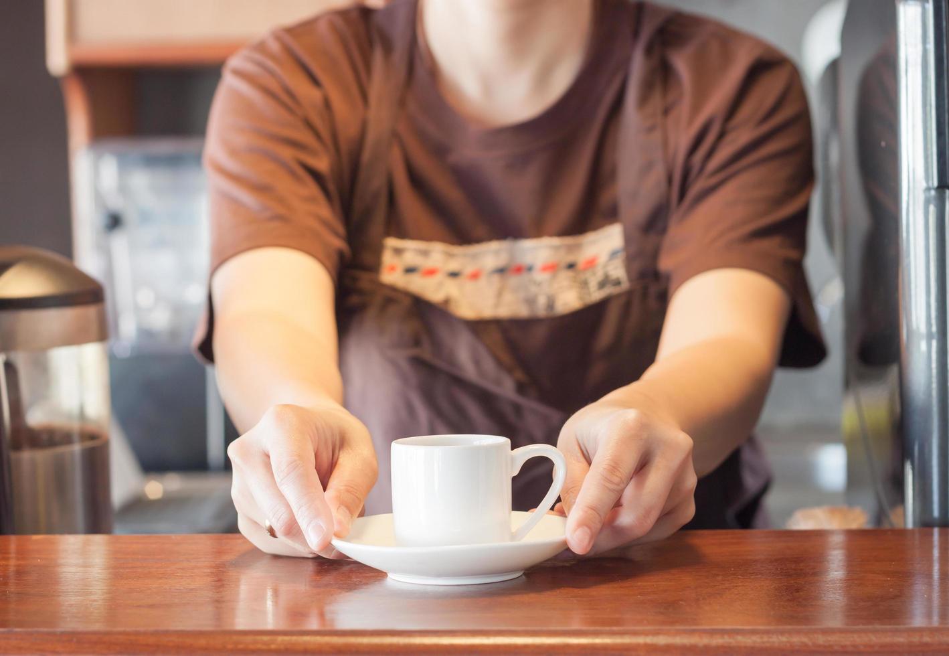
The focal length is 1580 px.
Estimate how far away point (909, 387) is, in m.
1.014
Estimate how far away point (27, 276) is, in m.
1.098
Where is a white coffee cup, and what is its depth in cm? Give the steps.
Location: (463, 488)
Edges: (393, 497), (565, 474)
Size in the image = sqrt((565 - 393)^2 + (497 - 474)^2) = 174 px
Physical size: about 9.3 cm
Depth = focal length * physical size / size in the image = 1580 * 9.3 / 174 = 84.4 cm
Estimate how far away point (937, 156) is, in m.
0.989
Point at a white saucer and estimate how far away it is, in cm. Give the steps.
Location: (453, 557)
Edges: (340, 551), (565, 548)
Size in the image = sqrt((565 - 340)^2 + (551 - 548)^2) = 225 px
Physical size: about 11.7 cm
Depth = focal length * physical size / size in the image = 1580 * 11.7 / 225 = 82.2 cm
